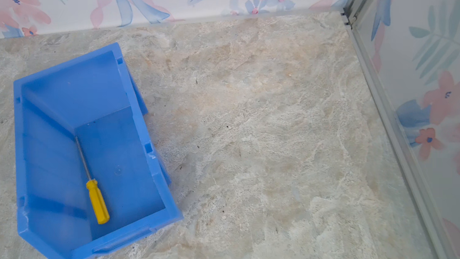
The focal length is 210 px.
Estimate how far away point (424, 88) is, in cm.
34.1
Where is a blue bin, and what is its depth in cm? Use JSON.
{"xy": [81, 98], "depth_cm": 33.8}
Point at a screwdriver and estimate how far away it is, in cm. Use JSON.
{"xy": [99, 208], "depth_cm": 30.7}
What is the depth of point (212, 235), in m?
0.297
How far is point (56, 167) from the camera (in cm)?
28.9
